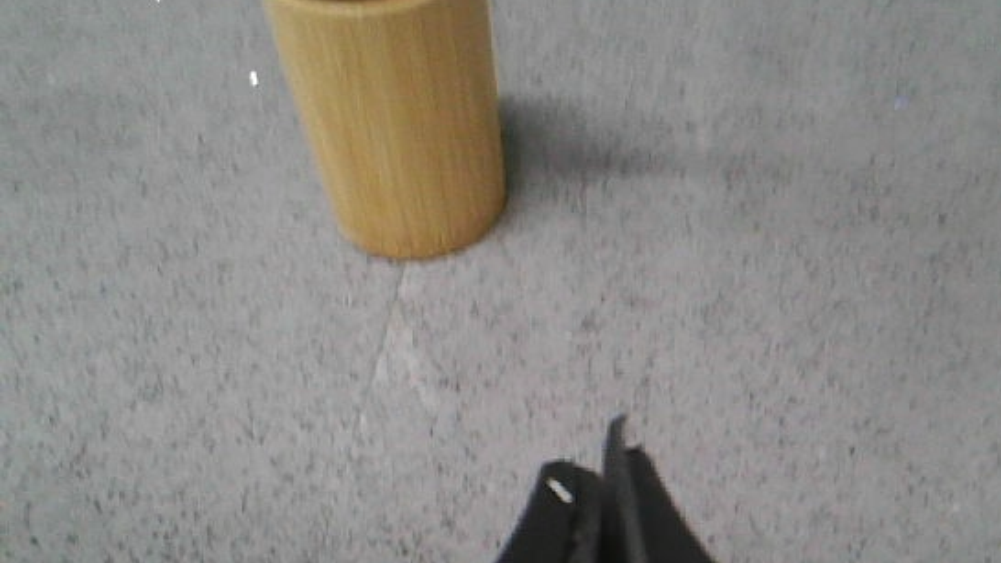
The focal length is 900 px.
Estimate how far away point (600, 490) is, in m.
0.103
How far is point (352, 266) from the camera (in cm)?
39.8
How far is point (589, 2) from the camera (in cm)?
52.1
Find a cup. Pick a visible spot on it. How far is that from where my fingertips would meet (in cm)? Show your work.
Where the fingertips would meet: at (604, 527), depth ≈ 11.7 cm
Cup: at (385, 57), depth ≈ 31.2 cm
Forward = object depth - fingertip depth = 31.2 - 11.7 = 19.5 cm
Right of the fingertips ≈ -7.0 cm
Down from the fingertips ≈ -10.8 cm
Total distance = √(forward² + right² + down²) = √(19.5² + (-7.0)² + (-10.8)²) = 23.4 cm
